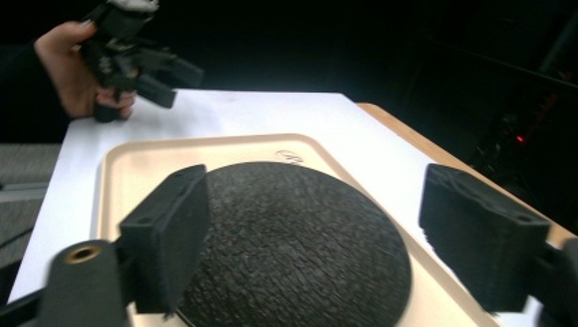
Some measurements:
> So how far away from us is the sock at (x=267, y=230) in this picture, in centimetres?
not in the image
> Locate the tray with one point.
(x=138, y=164)
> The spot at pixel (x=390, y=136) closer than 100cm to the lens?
yes
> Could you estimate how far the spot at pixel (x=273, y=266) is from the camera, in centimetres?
~23.4cm
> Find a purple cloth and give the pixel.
not in this picture
